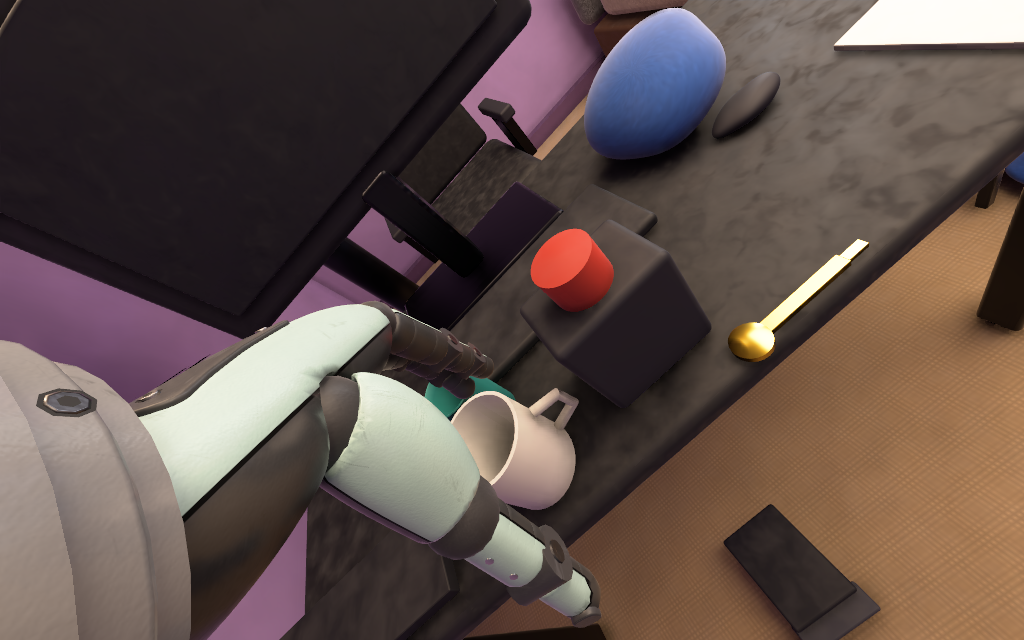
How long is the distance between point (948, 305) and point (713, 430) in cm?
58.3

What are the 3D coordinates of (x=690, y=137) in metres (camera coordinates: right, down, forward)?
(0.258, -0.264, 0.544)

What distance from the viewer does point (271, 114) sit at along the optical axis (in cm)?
46.3

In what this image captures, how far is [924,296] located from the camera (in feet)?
2.927

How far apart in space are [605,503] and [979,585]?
82.6 centimetres

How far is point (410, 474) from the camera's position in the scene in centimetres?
7.4

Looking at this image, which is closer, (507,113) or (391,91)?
(391,91)

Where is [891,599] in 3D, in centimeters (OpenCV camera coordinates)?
(72.0, 53.0, 71.3)

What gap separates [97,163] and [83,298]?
3.679 ft

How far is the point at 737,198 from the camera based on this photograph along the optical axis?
448mm

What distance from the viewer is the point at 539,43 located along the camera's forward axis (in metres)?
2.150

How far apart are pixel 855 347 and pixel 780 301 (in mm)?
819

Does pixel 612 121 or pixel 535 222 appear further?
pixel 535 222

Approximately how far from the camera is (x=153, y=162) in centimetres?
44.4

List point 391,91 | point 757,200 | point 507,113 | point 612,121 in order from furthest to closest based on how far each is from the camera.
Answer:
point 507,113 > point 612,121 > point 391,91 > point 757,200

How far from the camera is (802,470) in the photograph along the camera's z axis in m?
0.880

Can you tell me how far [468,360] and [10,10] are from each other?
1.893 feet

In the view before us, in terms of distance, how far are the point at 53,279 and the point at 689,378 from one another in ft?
5.703

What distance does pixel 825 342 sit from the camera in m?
0.971

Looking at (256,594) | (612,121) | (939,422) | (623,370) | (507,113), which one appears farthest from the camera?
(507,113)

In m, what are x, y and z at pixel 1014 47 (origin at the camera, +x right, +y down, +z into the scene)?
(0.454, -0.246, 0.340)

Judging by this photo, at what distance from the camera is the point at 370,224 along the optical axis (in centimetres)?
232.2

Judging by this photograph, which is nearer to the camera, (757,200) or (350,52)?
(757,200)
